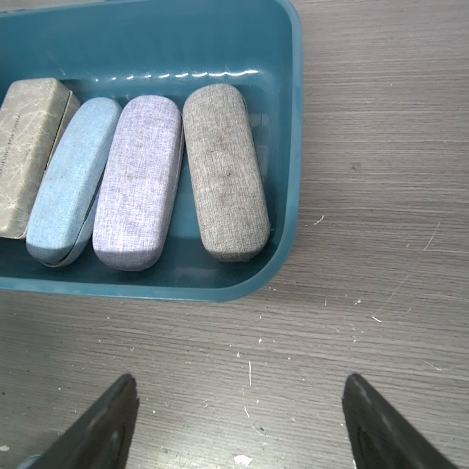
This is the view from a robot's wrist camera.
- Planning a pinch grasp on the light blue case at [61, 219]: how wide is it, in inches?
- Approximately 2.0 inches.
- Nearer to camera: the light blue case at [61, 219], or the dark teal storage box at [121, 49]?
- The light blue case.
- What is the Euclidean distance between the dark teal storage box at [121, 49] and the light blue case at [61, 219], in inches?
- About 7.0 inches, straight-line.
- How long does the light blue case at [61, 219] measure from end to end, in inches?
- 5.8 inches.
